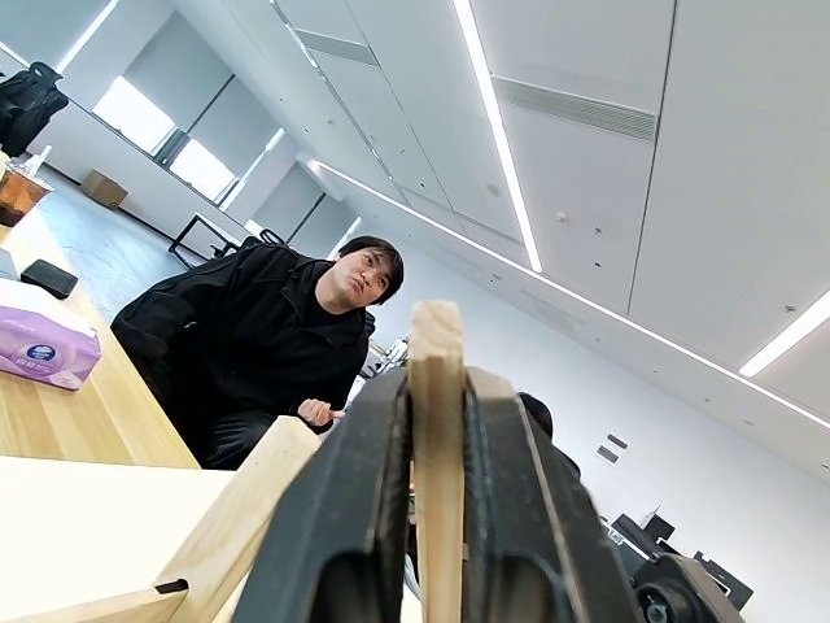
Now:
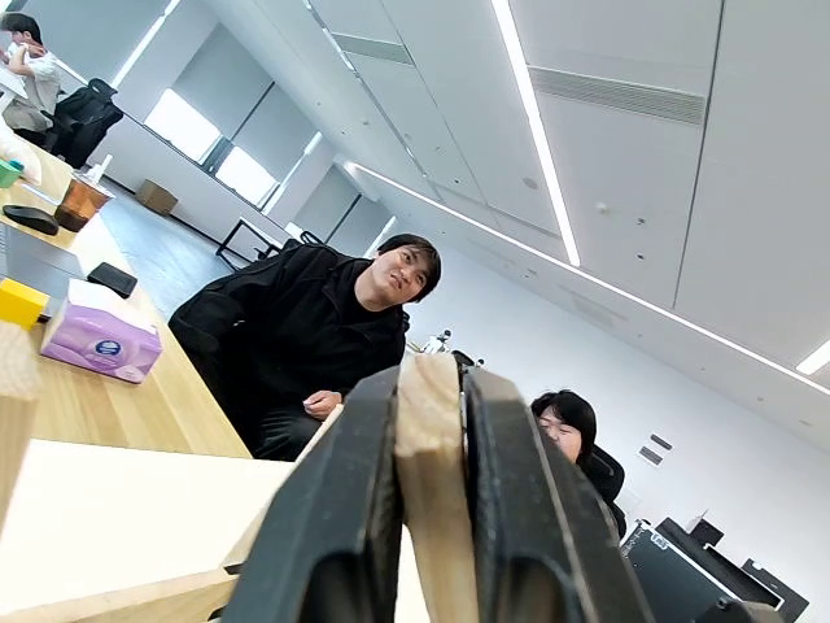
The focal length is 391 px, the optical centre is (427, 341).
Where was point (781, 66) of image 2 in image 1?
[727, 87]
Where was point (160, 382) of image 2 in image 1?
[100, 389]
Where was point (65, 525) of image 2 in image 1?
out of view
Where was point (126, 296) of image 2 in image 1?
[64, 297]
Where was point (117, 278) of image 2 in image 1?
[54, 276]
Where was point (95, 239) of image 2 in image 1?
[31, 234]
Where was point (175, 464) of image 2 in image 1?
[115, 477]
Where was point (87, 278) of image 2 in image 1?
[20, 277]
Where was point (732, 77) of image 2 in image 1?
[681, 96]
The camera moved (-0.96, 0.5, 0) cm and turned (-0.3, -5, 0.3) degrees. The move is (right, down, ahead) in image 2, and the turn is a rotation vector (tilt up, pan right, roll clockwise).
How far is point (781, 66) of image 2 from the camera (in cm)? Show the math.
In image 1: (727, 87)
Lens distortion: small
Corrected for the turn = (727, 87) rotated by (0.3, 5, -0.3) degrees = (785, 63)
Shift in x = 785 - 781 = 4 px, too small to triangulate
Estimated depth ~ 149.3 cm
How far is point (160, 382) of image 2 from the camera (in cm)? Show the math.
In image 1: (100, 389)
Lens distortion: small
Corrected for the turn = (100, 389) rotated by (0.3, 5, -0.3) degrees = (155, 385)
Shift in x = 155 - 160 = -5 px, too small to triangulate
Estimated depth ~ 62.5 cm
